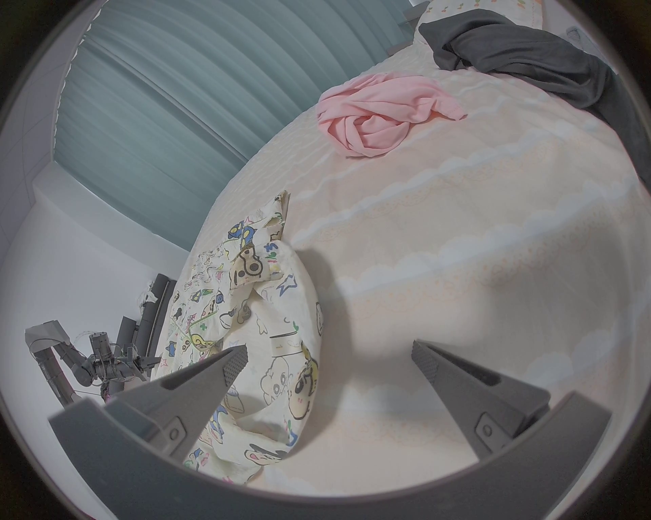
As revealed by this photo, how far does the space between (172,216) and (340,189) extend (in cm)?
225.7

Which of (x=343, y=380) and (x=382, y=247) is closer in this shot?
(x=343, y=380)

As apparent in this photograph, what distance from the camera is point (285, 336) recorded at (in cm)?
13.6

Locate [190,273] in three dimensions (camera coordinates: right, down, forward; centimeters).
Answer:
(-52.0, 5.0, 57.3)

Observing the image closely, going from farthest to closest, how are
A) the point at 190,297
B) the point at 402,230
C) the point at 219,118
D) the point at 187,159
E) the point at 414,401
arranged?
the point at 187,159, the point at 219,118, the point at 190,297, the point at 402,230, the point at 414,401

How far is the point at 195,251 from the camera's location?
71.4 centimetres

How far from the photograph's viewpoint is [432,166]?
0.422ft

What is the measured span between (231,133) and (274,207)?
1333 millimetres

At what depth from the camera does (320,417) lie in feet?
0.30

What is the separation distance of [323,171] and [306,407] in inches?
10.55

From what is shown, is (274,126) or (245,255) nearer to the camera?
(245,255)

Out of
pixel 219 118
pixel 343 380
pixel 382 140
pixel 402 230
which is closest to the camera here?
pixel 343 380

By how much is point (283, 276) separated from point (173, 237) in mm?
2562

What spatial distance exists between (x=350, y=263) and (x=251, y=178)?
2.137 feet

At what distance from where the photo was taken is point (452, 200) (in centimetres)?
10.5

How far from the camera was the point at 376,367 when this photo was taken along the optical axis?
9.1 cm

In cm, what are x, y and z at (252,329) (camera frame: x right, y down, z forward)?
(-8.0, 7.6, 17.5)

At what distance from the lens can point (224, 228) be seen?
19.46 inches

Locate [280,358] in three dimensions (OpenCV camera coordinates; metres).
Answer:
(-0.038, 0.084, 0.136)

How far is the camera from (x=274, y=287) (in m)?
0.14

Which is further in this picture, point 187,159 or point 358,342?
point 187,159

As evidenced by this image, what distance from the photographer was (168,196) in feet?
4.45

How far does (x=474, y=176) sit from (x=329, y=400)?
19.0 cm
